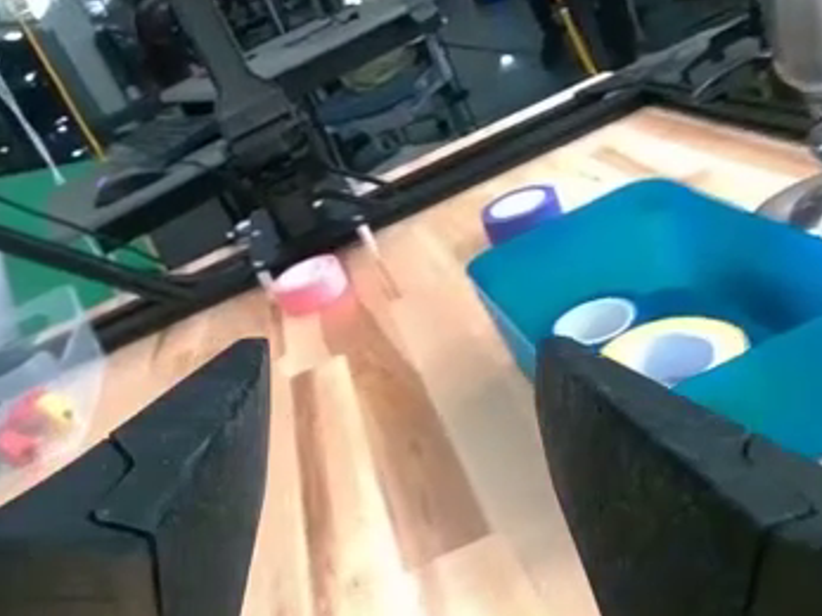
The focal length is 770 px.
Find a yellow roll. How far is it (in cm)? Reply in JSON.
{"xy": [671, 349], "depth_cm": 33.2}
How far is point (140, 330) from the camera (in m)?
0.780
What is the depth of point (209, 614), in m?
0.076
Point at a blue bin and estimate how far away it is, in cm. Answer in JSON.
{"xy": [654, 238], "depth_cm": 45.2}
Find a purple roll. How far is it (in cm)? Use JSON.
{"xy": [508, 214], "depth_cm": 60.6}
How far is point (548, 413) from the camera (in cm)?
10.1
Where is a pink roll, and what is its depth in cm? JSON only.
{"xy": [313, 283], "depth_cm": 65.3}
